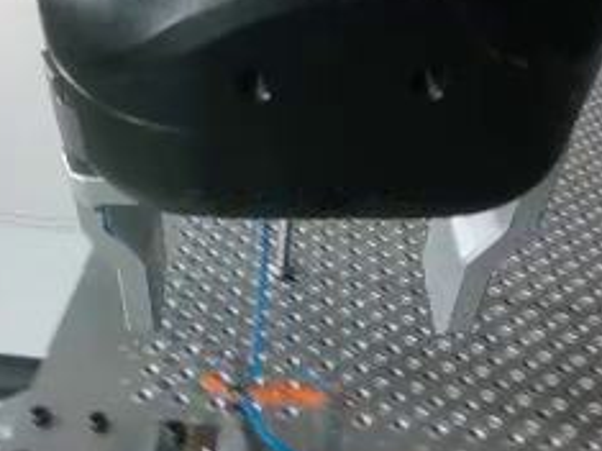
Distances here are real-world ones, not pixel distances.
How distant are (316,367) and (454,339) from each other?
0.310 feet

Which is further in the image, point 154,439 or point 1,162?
point 1,162

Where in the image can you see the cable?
(260,288)

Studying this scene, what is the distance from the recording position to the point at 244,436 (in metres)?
0.393

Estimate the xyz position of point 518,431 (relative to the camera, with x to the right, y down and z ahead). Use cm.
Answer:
(11.7, 11.2, 42.8)

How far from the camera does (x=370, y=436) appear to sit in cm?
41.3

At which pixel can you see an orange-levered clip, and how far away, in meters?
(260,393), 0.428 meters

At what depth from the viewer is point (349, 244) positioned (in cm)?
56.4

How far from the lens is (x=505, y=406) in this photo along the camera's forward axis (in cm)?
44.4

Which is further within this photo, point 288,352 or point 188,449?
point 288,352

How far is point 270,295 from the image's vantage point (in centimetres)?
50.5

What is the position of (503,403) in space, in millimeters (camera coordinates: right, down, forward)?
(113, 100, 445)

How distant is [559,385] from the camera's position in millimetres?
462

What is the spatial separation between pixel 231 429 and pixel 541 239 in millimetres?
306

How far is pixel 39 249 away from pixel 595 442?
1457 mm

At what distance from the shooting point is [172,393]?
1.387ft

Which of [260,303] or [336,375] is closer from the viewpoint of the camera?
[336,375]

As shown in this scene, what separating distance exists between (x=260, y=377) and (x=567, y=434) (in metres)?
0.170

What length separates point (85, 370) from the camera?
0.430 m
